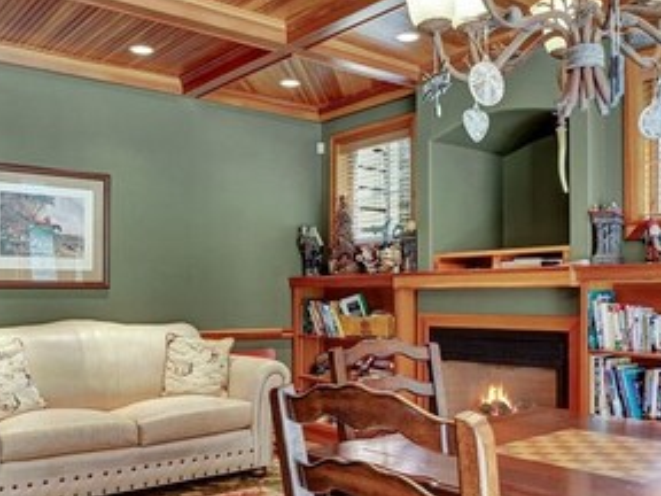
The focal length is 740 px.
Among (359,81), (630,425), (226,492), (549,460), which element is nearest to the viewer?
(549,460)

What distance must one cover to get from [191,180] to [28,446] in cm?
232

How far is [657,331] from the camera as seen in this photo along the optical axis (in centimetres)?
331

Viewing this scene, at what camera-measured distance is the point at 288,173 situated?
5.82m

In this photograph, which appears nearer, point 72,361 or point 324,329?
point 72,361

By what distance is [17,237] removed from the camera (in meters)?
4.64

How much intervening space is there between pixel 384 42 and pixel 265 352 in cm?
228

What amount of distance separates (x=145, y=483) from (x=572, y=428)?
263 centimetres

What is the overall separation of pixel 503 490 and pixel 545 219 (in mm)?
3592

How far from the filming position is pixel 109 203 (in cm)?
496

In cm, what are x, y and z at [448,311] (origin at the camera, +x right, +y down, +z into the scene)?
(74, 40, 453)

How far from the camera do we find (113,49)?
4605 mm

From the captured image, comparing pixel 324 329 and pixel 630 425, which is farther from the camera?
pixel 324 329

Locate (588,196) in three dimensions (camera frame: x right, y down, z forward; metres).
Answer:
(1.33, -0.26, 3.75)

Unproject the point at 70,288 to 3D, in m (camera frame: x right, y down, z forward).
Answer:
(-1.66, 0.26, 4.79)

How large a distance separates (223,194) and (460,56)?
2027mm

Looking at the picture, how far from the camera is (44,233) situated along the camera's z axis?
472 centimetres

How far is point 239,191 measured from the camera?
5.58 meters

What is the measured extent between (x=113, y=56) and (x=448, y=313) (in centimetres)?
263

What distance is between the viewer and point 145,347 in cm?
466

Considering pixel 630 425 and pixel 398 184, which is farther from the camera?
pixel 398 184

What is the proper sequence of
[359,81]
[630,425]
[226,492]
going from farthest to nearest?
[359,81] → [226,492] → [630,425]

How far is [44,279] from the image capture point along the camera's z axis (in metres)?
4.71
